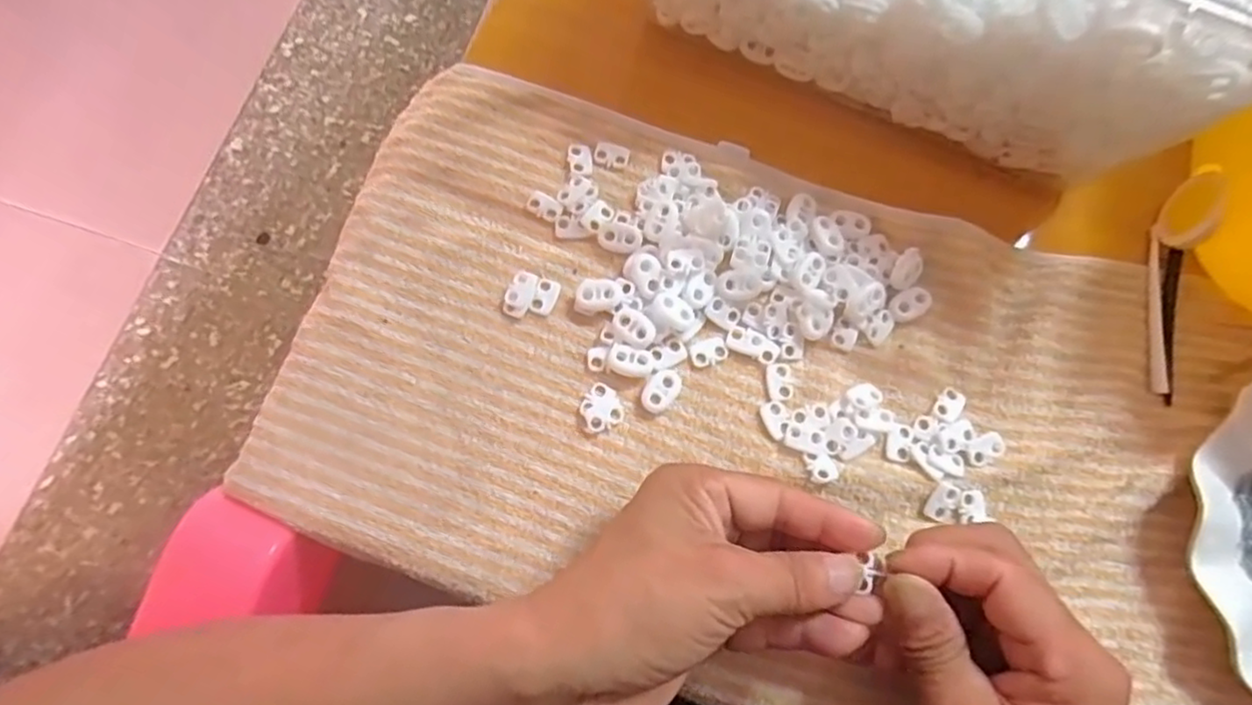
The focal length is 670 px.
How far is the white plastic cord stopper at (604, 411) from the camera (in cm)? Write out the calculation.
Opposite edges: (599, 382), (599, 433)
Real span ≈ 2.5 cm
Apparent span = 433 − 382 = 51 px
Depth = focal length × real span ÷ apparent span = 670 × 2.5 ÷ 51 = 32.8 cm
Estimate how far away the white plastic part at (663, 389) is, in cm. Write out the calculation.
Opposite edges: (675, 370), (647, 411)
Real span ≈ 2.4 cm
Apparent span = √((675 − 647)² + (411 − 370)²) = 50 px
Depth = focal length × real span ÷ apparent span = 670 × 2.4 ÷ 50 = 32.2 cm
